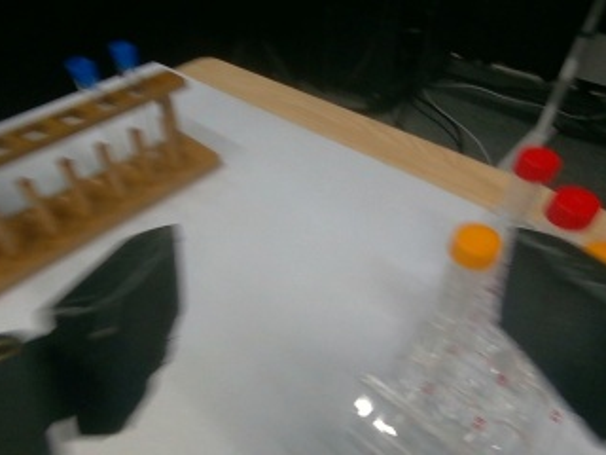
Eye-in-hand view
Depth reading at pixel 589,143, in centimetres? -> About 156 centimetres.
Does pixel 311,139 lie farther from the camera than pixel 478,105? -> Nope.
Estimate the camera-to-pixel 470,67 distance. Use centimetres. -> About 201 centimetres.
